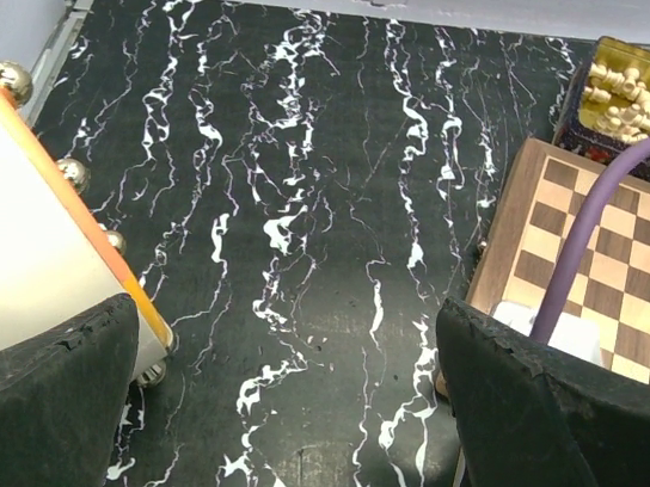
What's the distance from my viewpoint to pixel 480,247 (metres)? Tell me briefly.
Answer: It's 0.468 m away.
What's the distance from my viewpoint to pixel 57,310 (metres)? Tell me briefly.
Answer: It's 0.203 m away.
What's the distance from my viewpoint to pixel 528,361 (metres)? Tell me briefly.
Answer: It's 0.097 m away.
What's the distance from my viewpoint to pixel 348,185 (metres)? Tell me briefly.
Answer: It's 0.506 m away.
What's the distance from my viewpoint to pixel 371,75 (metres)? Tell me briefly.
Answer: It's 0.599 m away.
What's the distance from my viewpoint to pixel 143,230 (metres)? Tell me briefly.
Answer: It's 0.450 m away.
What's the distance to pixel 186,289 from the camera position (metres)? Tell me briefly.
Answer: 0.424 m or so.
